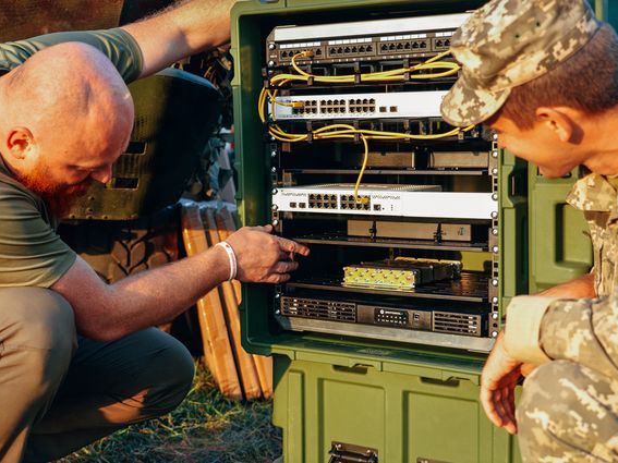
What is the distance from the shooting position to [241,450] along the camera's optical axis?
12.9 feet

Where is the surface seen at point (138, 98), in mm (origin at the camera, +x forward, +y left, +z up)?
(4015, 673, 527)

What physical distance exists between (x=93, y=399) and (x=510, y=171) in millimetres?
1577

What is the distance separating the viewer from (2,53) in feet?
10.8

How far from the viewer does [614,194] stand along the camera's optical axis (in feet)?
8.04

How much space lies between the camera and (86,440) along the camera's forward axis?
138 inches

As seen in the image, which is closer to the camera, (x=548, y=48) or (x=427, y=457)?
(x=548, y=48)

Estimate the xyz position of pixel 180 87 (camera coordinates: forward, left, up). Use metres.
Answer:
(4.05, 0.51, 0.58)

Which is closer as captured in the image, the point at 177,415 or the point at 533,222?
the point at 533,222

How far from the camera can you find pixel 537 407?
7.33 feet

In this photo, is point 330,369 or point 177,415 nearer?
point 330,369

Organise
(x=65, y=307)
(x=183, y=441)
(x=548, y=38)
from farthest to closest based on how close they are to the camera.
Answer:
1. (x=183, y=441)
2. (x=65, y=307)
3. (x=548, y=38)

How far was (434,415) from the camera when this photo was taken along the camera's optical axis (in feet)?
10.4

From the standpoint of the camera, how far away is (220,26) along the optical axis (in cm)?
356

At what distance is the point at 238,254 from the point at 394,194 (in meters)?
0.53

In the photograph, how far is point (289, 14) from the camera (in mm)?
3293

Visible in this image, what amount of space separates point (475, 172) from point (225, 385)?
2002mm

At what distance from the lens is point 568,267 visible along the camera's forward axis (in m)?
2.90

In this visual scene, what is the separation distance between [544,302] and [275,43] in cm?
147

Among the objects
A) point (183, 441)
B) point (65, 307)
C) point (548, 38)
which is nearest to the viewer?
point (548, 38)

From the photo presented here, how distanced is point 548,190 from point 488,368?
61 centimetres

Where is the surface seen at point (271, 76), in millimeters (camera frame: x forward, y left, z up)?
(3357, 123, 513)

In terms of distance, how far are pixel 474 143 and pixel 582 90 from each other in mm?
1041
